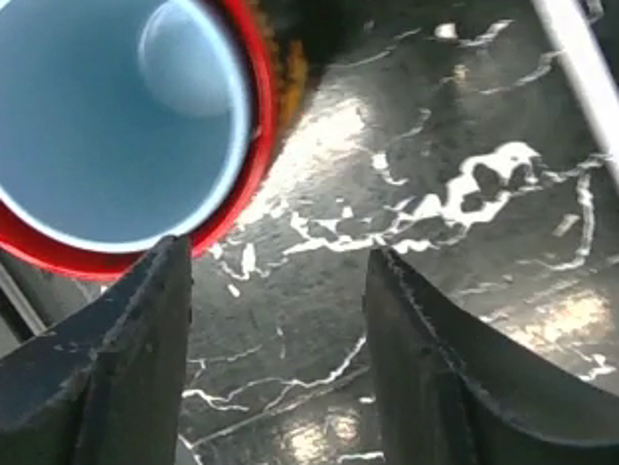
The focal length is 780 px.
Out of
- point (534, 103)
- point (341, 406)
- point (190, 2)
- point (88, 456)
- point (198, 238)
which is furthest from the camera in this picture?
point (341, 406)

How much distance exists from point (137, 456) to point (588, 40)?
0.246m

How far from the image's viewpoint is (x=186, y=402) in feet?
1.208

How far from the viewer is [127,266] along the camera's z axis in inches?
8.76

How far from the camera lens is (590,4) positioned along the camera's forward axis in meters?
0.282

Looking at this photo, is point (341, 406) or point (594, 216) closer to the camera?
point (594, 216)

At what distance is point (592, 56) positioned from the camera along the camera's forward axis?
287mm

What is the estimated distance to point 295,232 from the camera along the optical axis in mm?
330

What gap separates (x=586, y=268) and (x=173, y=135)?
17.3 centimetres

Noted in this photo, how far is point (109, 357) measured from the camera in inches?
3.49

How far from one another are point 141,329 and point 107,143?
0.533 feet

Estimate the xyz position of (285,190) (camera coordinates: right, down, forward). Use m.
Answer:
(-0.010, -0.018, 0.324)

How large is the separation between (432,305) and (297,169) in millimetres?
216

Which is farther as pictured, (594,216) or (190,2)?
(594,216)

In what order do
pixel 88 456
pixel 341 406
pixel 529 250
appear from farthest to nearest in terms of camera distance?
pixel 341 406 > pixel 529 250 > pixel 88 456

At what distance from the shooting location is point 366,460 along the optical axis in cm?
36.5

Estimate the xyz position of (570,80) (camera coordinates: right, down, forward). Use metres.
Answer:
(0.099, -0.058, 0.293)

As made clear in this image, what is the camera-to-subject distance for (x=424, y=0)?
289 millimetres

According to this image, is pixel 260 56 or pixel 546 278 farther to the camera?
pixel 546 278

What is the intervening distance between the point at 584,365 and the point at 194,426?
17.7cm

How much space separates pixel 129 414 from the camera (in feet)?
0.305

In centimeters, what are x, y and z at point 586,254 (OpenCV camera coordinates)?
(11.1, 0.8, 31.7)
